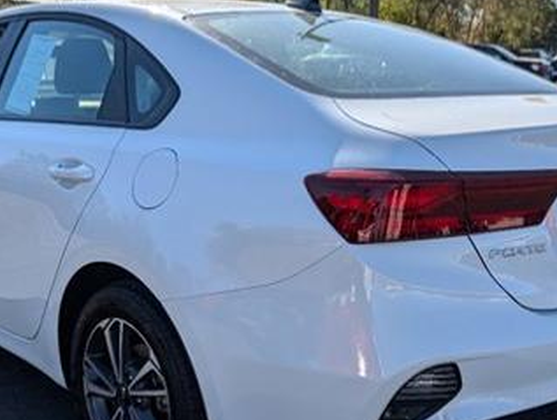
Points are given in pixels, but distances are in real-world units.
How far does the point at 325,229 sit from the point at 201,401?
73cm

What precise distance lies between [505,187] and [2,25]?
2504 millimetres

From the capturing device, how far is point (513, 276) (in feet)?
7.55

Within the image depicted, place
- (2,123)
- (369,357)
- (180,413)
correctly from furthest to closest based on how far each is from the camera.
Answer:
(2,123) → (180,413) → (369,357)

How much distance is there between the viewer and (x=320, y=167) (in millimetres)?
2305

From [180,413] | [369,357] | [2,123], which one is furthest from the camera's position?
[2,123]

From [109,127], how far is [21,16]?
107 centimetres

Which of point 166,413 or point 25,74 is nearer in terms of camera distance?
point 166,413

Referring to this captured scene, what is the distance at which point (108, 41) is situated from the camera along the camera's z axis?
10.6ft

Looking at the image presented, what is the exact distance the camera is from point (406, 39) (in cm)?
361

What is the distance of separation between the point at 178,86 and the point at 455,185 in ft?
3.39

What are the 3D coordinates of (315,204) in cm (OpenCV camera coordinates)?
(10, -1, 228)

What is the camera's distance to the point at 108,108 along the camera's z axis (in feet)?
10.1

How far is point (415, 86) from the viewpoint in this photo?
9.66 feet

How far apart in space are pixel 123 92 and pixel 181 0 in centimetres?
66

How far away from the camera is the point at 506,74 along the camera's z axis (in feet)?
11.0

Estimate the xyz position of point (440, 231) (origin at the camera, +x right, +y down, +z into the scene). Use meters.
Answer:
(0.41, 0.05, 2.22)

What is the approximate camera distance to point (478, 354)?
86.8 inches

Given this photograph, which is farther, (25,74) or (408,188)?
(25,74)

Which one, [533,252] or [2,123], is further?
[2,123]

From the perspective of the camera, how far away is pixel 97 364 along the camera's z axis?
121 inches

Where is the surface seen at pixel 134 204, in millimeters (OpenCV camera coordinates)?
(-455, -16, 2744)

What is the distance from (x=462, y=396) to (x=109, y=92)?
1.65m
